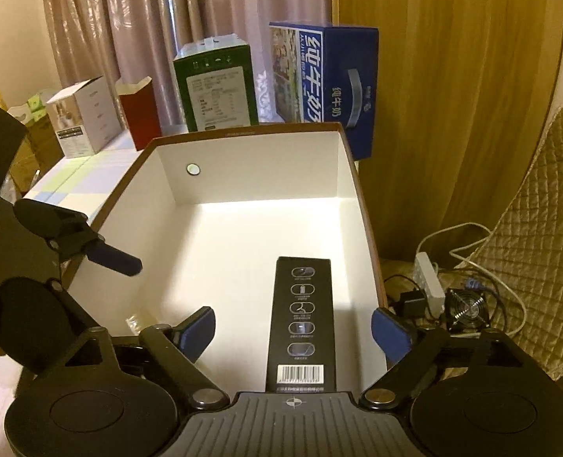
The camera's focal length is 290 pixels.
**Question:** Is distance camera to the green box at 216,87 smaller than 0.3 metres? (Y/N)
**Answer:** N.

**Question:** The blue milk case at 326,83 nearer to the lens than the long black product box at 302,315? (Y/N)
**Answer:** N.

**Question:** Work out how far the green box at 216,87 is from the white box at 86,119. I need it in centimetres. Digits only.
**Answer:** 41.0

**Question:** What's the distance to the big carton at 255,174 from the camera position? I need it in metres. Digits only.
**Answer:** 0.389

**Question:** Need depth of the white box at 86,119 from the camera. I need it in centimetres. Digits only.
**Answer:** 58.3

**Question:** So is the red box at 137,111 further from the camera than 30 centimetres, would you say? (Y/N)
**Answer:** Y.

